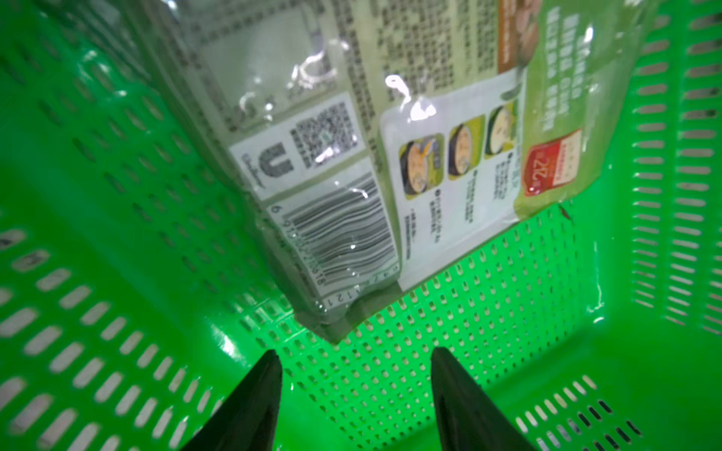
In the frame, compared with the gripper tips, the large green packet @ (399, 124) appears higher.
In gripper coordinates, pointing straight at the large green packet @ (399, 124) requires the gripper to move up.
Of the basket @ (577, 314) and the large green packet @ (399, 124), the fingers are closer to the large green packet.
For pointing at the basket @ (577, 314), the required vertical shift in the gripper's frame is down.
